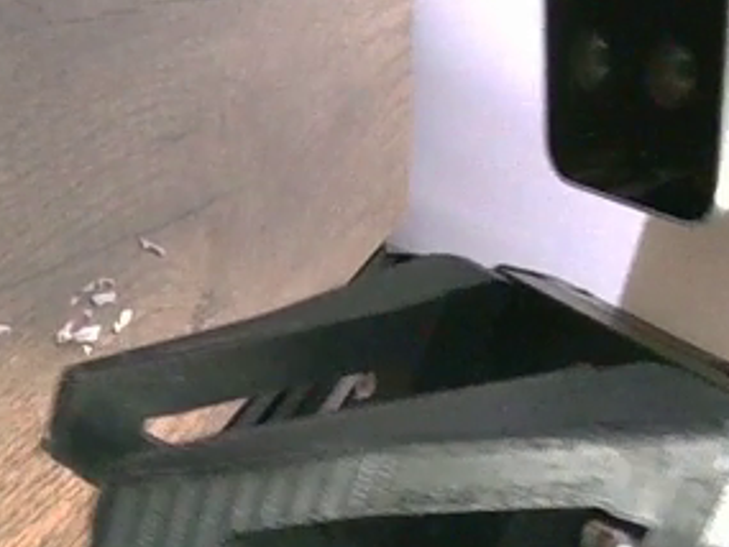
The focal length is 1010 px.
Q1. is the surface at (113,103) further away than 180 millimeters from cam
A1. Yes.

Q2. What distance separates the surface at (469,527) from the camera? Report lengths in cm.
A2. The depth is 15.2 centimeters.

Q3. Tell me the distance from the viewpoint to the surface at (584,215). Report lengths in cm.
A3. I'd say 64.5 centimeters.

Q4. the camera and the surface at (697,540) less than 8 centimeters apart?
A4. No.

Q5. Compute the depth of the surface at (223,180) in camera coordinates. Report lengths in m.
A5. The surface at (223,180) sits about 0.316 meters away.

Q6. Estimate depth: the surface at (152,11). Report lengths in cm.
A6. Roughly 25.9 centimeters from the viewpoint.

